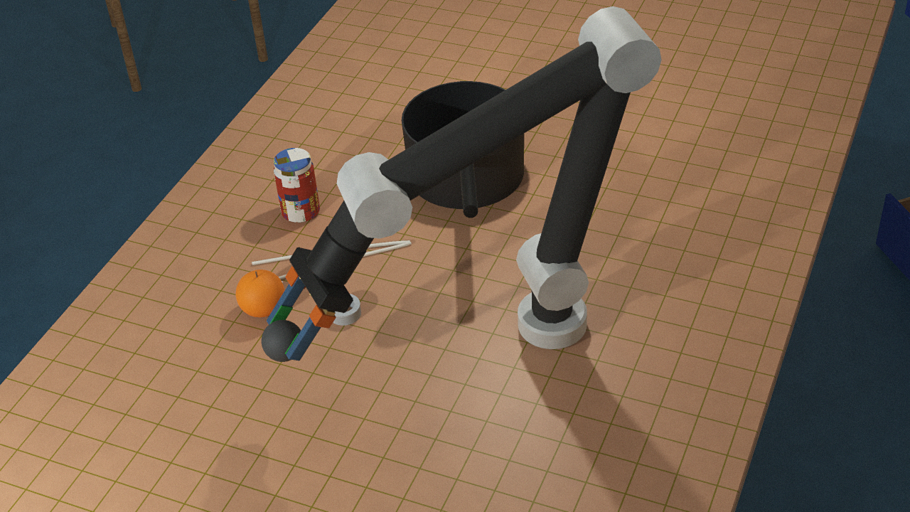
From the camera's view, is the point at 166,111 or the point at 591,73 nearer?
the point at 591,73

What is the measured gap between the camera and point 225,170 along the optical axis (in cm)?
229.4

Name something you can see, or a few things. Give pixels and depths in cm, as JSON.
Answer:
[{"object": "jar", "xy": [296, 185], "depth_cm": 212.2}]

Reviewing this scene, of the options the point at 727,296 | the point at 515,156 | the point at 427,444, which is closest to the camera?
the point at 427,444

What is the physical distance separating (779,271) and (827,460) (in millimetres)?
887

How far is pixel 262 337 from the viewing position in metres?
1.800

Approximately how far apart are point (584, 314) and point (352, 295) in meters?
0.349

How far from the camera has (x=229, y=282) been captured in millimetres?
2082

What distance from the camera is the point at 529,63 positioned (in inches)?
97.93

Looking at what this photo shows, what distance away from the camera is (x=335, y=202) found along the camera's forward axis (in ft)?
7.266

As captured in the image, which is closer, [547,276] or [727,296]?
[547,276]

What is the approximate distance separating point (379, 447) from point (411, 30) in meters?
1.040

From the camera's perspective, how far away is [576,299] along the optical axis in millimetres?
1893

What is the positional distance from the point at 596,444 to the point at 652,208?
0.503 meters

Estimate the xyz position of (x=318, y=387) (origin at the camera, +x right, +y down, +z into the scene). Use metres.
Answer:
(-0.194, 0.186, 1.908)

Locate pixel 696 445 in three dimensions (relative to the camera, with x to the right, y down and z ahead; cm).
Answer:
(32.2, 25.3, 179.4)

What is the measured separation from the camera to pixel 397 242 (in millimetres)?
2124

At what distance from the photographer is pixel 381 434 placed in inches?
72.32
